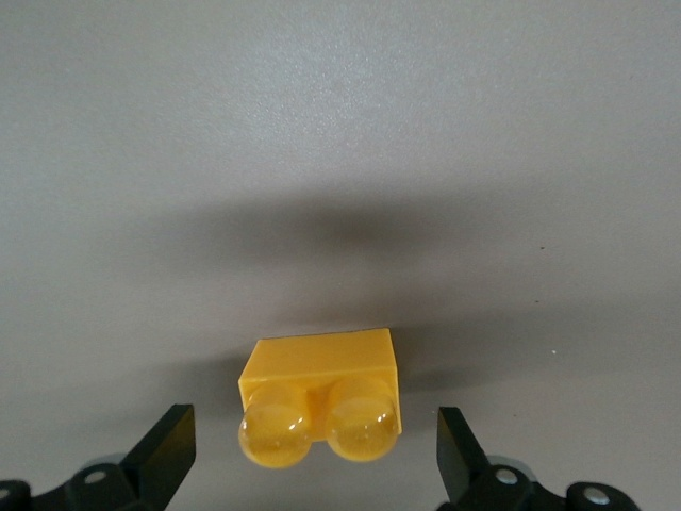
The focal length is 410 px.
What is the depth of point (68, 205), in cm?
17.8
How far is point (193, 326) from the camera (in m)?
0.192
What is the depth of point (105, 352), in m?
0.195
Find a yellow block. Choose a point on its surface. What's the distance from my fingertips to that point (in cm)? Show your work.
Where the fingertips would meet: at (317, 416), depth ≈ 16.4 cm
Yellow block: at (311, 389), depth ≈ 16.2 cm
Forward = object depth - fingertip depth = 16.2 - 16.4 = -0.2 cm
Right of the fingertips ≈ -0.3 cm
Down from the fingertips ≈ -1.1 cm
Total distance = √(forward² + right² + down²) = √((-0.2)² + (-0.3)² + (-1.1)²) = 1.2 cm
